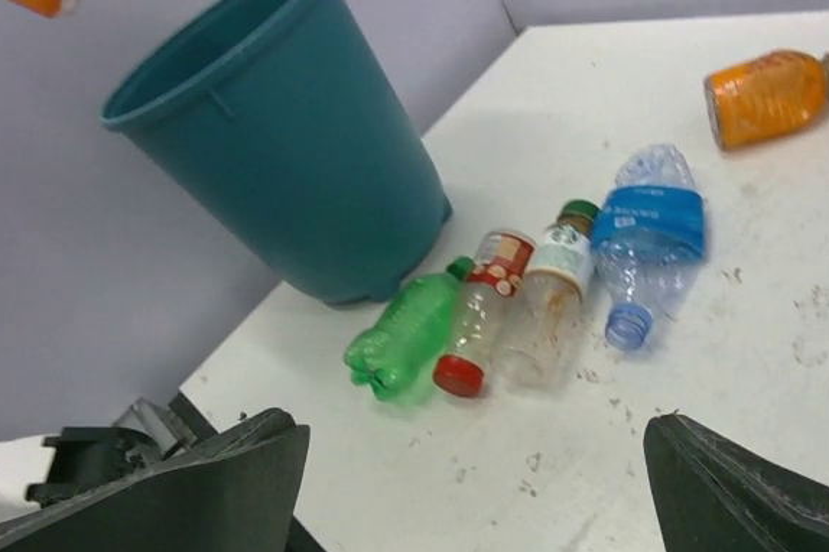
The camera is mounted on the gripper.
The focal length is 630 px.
[request] Suppose the blue-labelled bottle at <649, 231> slid a tiny bit left within the picture. Would its on-screen distance from the green bottle at <389, 353> grow? Answer in JSON.
[reply] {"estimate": "no"}
[request] If a finger tracing straight across the picture must touch the green bottle at <389, 353> before the blue-labelled bottle at <649, 231>, does it start from the left or right? Answer in JSON.
[reply] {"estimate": "left"}
